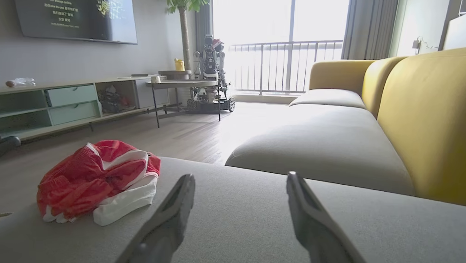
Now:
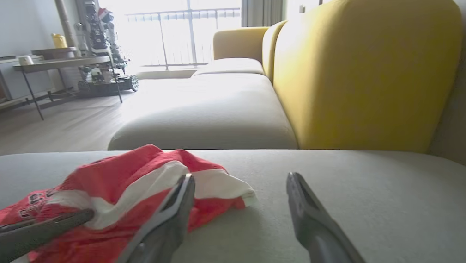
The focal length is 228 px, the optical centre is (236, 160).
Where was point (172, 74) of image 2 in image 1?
[265, 99]
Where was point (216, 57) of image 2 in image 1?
[311, 86]
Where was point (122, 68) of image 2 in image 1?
[224, 91]
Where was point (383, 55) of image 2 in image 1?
out of view
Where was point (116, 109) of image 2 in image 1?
[215, 126]
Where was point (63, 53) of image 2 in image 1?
[181, 75]
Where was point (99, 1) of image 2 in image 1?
[214, 34]
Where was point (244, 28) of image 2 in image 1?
[345, 61]
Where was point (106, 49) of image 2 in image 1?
[215, 74]
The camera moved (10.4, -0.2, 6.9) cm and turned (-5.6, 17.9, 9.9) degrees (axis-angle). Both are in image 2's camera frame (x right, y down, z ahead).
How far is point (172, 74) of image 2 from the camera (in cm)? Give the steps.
Match in image 1: (265, 99)
Lens distortion: small
Corrected for the turn = (265, 99) rotated by (5.6, -17.9, -9.9) degrees = (180, 75)
Disparity in x = 180 - 172 = 8 px, too small to triangulate
Depth ~ 388.6 cm
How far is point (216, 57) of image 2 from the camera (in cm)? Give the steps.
Match in image 1: (311, 86)
Lens distortion: small
Corrected for the turn = (311, 86) rotated by (5.6, -17.9, -9.9) degrees = (223, 58)
Disparity in x = 223 - 216 = 7 px, too small to triangulate
Depth ~ 278.1 cm
